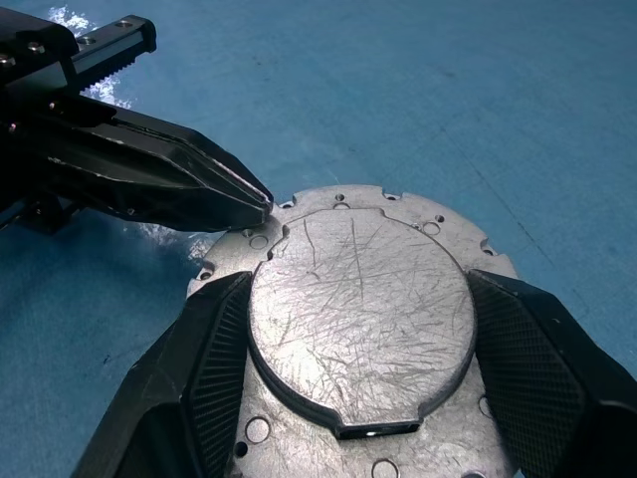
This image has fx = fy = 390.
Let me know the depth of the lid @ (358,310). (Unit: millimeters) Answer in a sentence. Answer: From where the picture was taken, the lid @ (358,310) is about 93 mm away.
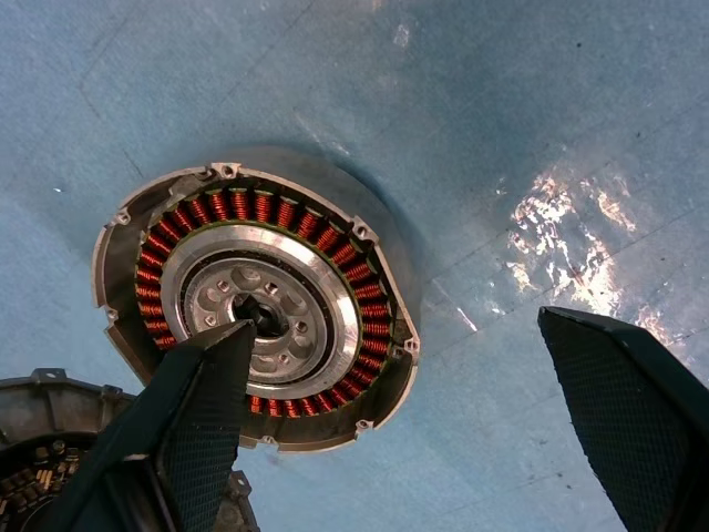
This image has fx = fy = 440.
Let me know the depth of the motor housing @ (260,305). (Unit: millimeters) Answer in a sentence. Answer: From where the picture was taken, the motor housing @ (260,305) is about 129 mm away.
